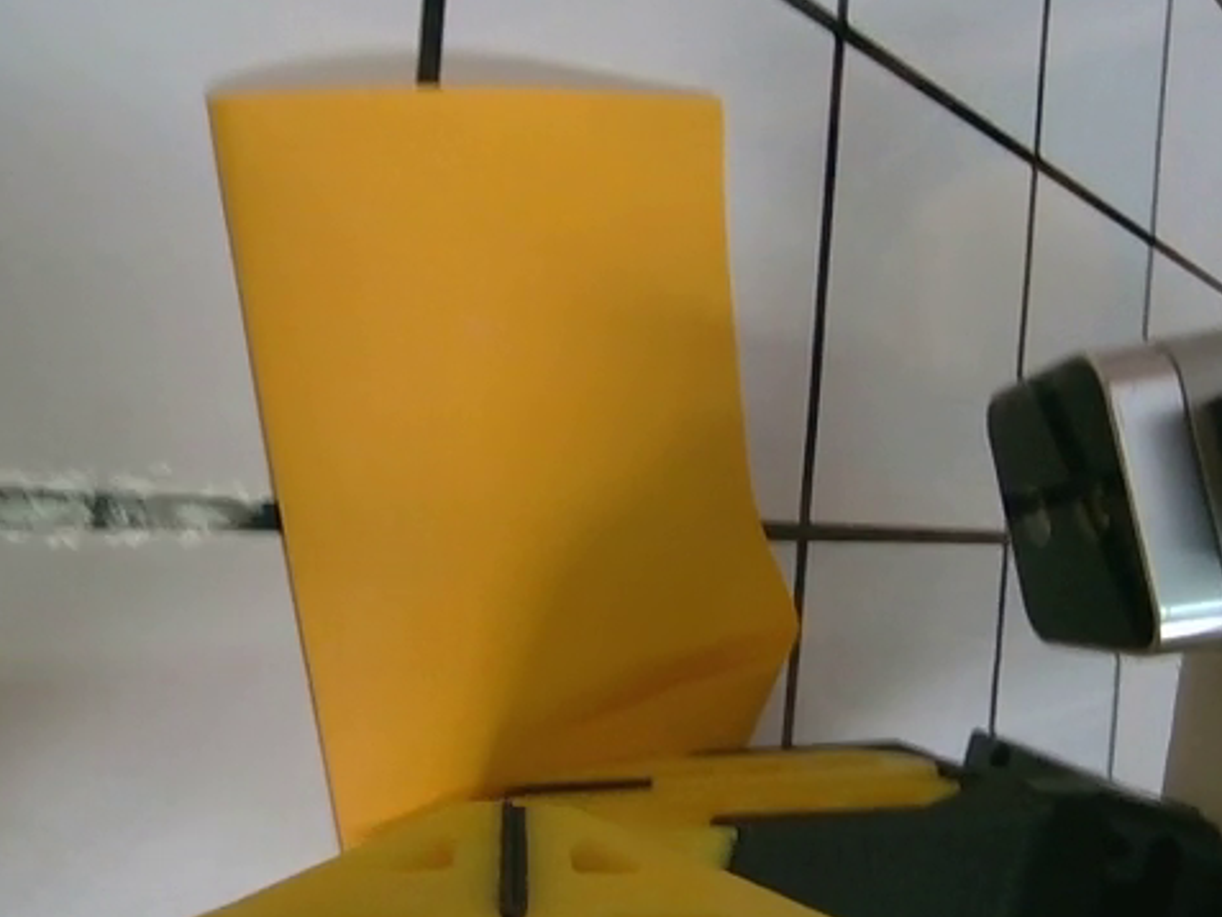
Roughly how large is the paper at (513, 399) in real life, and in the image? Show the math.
True size ≈ 10.2 cm
Edge pixels: (460, 88), (577, 767)
Apparent size = √((577 − 460)² + (767 − 88)²) = 689 px
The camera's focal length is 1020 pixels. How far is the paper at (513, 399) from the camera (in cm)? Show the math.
Distance from the camera = focal length × true size / apparent size = 1020 × 10.2 / 689 = 15.1 cm
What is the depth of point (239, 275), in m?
0.118
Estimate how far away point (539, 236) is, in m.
0.149
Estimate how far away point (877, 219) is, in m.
0.213
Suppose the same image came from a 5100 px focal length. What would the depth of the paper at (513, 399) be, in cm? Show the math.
Distance from the camera = focal length × true size / apparent size = 5100 × 10.2 / 689 = 75.5 cm
